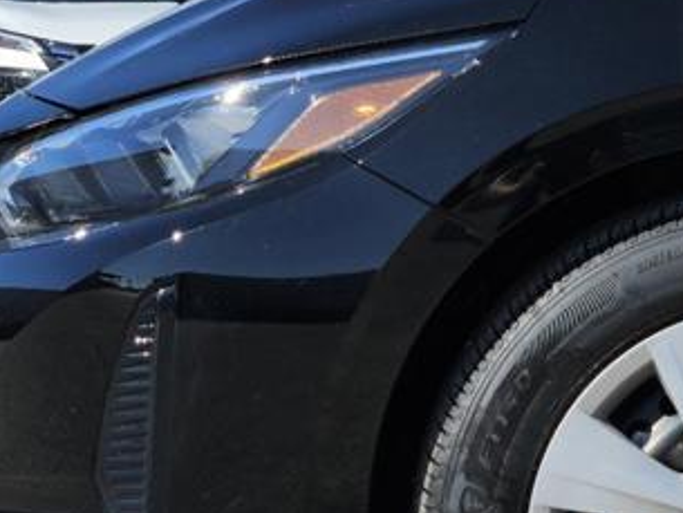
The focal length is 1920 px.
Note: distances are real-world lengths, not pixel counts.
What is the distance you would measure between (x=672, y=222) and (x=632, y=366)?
19cm

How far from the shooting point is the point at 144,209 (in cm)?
251

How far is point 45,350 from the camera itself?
2552 mm

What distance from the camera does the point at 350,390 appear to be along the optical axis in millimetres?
2441

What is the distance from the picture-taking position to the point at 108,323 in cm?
249

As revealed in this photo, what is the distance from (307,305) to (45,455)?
0.43 m

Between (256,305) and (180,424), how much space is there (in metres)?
0.18

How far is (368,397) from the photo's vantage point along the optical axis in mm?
2441

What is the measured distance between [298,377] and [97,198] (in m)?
0.38

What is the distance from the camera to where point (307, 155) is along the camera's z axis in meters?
2.45

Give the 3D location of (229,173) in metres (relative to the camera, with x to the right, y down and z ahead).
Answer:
(-0.14, -0.11, 2.48)

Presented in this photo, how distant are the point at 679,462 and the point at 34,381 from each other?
0.85 m

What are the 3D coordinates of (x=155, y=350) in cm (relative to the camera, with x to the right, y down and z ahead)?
(-24, 12, 246)

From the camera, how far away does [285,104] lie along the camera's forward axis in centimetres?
249

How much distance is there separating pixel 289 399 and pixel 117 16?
24.7 feet

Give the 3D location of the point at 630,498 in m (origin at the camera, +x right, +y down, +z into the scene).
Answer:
(0.37, 0.31, 2.41)

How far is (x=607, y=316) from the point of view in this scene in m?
2.41

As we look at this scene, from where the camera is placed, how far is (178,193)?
2.50 meters
